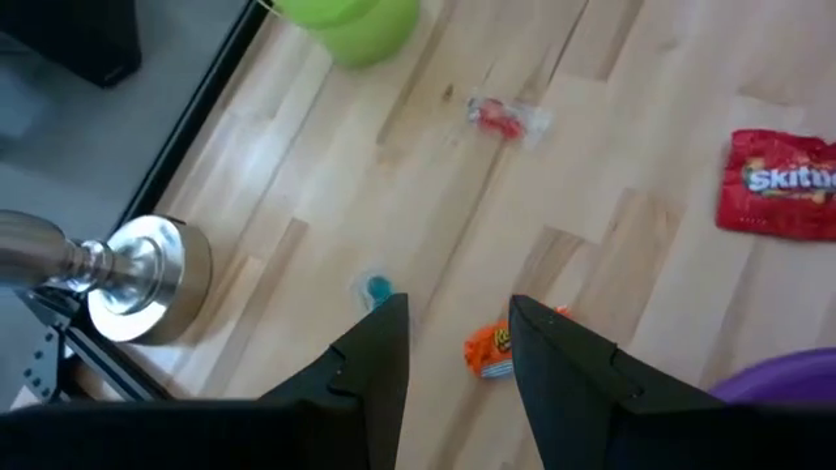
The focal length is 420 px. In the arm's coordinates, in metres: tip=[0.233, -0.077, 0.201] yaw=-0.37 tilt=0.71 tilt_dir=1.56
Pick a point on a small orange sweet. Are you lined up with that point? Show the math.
Small orange sweet: pixel (490, 349)
Spot straight below the gripper: (522, 352)
Error right in the picture ≈ -0.020 m
Error up in the picture ≈ 0.003 m
Picture right, in the arm's axes = (cos(yaw), sin(yaw)) = (cos(-0.37), sin(-0.37)) = (0.932, -0.362)
Picture up, in the arm's axes = (-sin(yaw), cos(yaw)) = (0.362, 0.932)
Move = error right × picture right + error up × picture up = -0.020 × (0.932, -0.362) + 0.003 × (0.362, 0.932) = (-0.018, 0.010) m
Target = tip + move = (0.233, -0.077) + (-0.018, 0.010) = (0.215, -0.067) m
Distance to move = √((-0.018)² + 0.010²) = 0.021 m
Lined up (within 0.02 m)? 0.021 ≥ 0.02, so no
